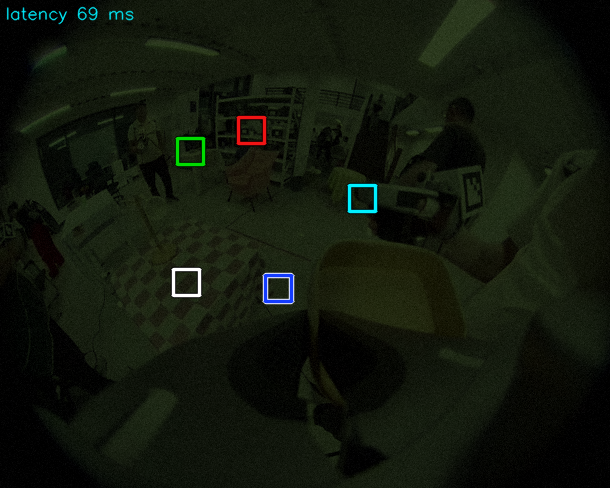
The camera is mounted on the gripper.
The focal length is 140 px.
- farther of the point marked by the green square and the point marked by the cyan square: The point marked by the green square.
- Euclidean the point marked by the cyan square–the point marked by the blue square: 127 cm.
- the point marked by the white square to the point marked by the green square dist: 306 cm.
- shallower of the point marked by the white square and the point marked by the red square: The point marked by the white square.
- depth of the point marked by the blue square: 129 cm.
